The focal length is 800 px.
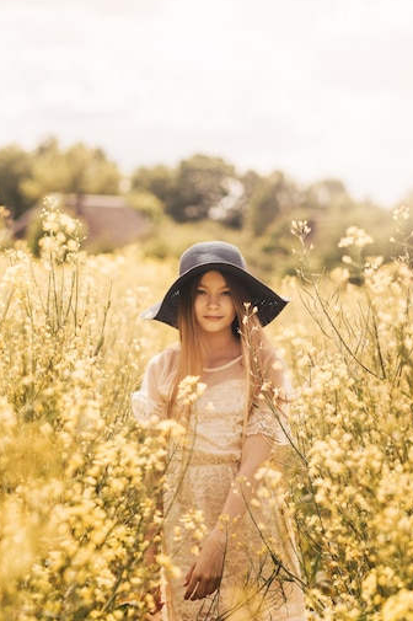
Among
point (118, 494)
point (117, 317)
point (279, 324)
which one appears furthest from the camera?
point (279, 324)

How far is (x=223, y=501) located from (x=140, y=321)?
3.27 m

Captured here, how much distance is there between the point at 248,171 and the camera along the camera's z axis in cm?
6922

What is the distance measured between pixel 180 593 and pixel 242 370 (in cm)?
94

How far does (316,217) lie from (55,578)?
41639 mm

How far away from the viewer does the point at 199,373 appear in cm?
335

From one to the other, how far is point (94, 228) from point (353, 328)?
128 feet

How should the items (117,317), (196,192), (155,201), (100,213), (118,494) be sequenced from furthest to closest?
1. (196,192)
2. (155,201)
3. (100,213)
4. (117,317)
5. (118,494)

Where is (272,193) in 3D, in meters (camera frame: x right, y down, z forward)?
(4.31, -7.64, 52.59)

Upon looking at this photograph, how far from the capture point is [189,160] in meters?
70.4

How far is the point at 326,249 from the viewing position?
105ft

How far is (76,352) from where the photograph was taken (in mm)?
2983

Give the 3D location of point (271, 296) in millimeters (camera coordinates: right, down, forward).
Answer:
(284, -59, 3525)

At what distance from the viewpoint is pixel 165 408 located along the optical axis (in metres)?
3.35

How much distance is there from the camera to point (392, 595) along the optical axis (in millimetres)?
2033

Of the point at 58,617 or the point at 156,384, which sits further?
the point at 156,384

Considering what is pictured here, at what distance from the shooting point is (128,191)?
62.9 m

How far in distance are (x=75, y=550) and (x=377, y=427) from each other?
949 millimetres

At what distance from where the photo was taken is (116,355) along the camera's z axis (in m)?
5.37

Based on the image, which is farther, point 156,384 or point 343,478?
point 156,384

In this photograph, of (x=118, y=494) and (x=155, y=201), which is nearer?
(x=118, y=494)

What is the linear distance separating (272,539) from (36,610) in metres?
0.99

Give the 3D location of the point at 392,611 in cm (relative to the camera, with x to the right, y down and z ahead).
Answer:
(43, 69, 182)
